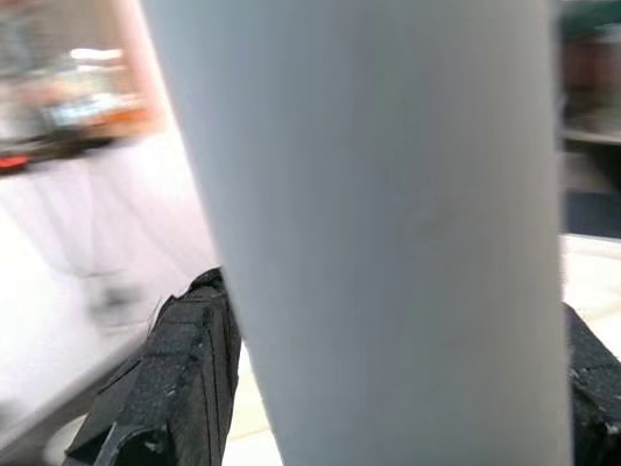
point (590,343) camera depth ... 2.8 inches
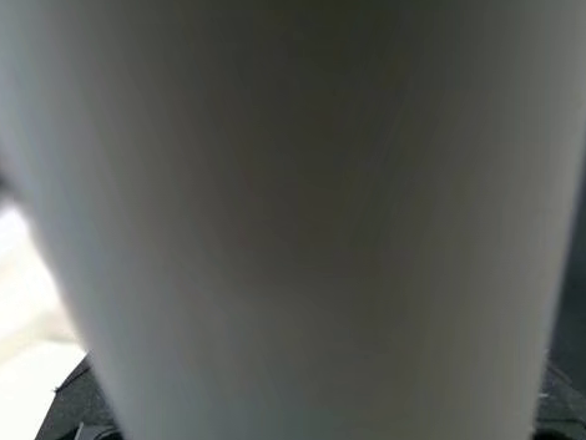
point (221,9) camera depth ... 1.7 inches
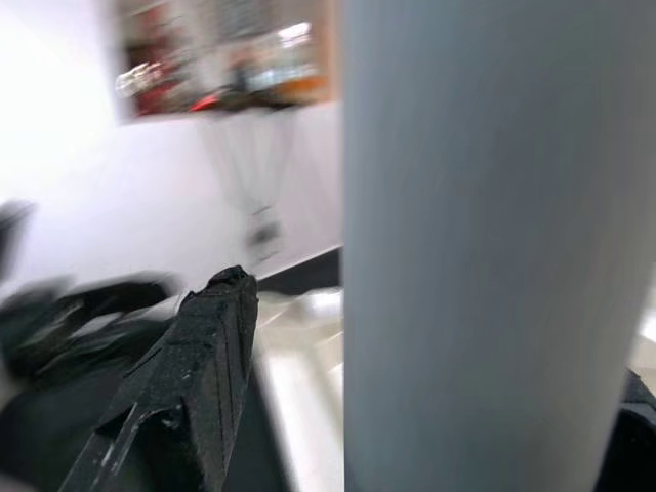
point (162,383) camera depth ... 2.5 inches
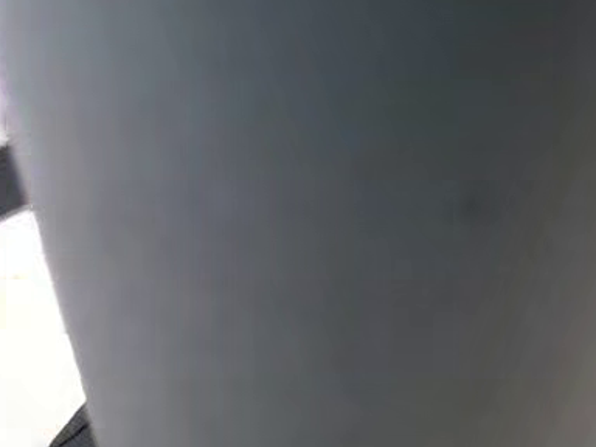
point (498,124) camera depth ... 1.9 inches
